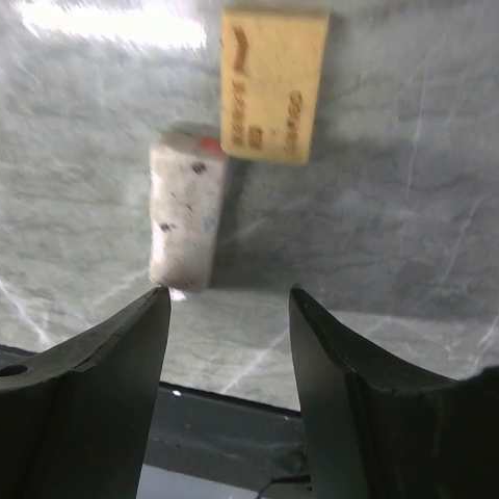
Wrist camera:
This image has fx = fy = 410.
Q: Is the speckled white eraser block's width under 0.01 meters? Yes or no?
A: No.
Q: Of the tan rectangular eraser and the speckled white eraser block, which one is farther from the camera?
A: The speckled white eraser block.
Q: Distance between the speckled white eraser block seen at (187, 206) and the tan rectangular eraser seen at (274, 85) please
A: Approximately 0.043 meters.
